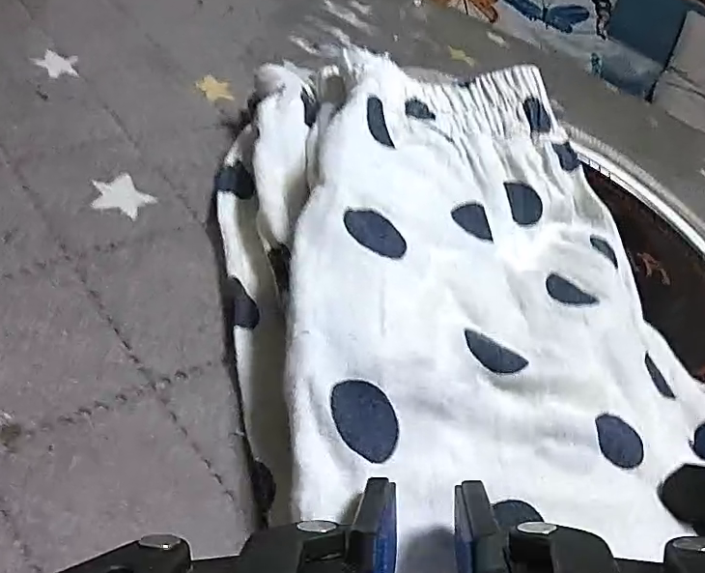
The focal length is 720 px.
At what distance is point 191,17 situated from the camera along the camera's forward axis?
38.4 centimetres

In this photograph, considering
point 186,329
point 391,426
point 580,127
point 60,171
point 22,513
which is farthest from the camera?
point 580,127

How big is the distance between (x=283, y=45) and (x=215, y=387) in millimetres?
262

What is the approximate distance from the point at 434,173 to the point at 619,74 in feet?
6.555

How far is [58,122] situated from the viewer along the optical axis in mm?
262

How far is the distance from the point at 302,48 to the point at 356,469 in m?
0.302

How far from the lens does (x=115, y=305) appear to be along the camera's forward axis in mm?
206

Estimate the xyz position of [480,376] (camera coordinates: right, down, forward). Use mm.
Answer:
(36, 25, 199)

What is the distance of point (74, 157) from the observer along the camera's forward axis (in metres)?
0.250

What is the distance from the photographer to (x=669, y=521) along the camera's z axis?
19.7cm

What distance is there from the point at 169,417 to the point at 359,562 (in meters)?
0.091

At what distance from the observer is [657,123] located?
0.632 metres

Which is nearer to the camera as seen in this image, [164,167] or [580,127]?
[164,167]

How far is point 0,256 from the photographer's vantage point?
0.200 meters

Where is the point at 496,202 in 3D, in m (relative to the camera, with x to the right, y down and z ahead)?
(0.056, -0.033, 0.280)

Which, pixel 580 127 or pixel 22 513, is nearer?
pixel 22 513

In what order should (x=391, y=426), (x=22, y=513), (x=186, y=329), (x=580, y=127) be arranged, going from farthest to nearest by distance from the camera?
(x=580, y=127), (x=186, y=329), (x=391, y=426), (x=22, y=513)

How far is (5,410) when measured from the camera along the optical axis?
0.540 feet

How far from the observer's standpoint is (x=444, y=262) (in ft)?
0.741

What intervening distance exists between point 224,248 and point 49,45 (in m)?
0.153

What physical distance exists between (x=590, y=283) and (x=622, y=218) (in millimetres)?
187

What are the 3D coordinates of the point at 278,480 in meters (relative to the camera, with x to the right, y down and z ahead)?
(-0.019, 0.049, 0.178)

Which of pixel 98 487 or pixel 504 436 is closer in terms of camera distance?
pixel 98 487
